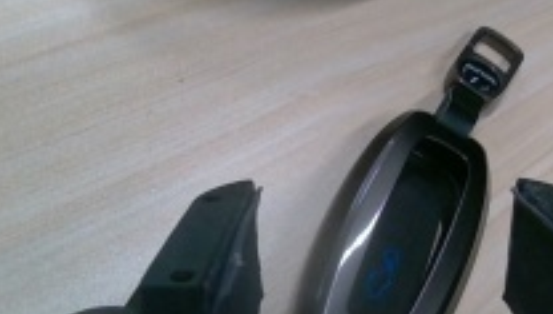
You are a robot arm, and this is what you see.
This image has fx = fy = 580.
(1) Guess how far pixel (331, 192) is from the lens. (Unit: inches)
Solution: ~6.7 in
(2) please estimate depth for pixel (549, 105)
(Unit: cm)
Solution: ~21.6 cm
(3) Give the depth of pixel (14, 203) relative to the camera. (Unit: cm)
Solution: ~14.4 cm
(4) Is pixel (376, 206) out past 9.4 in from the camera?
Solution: no
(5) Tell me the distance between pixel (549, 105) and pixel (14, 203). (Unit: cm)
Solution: ~18.6 cm
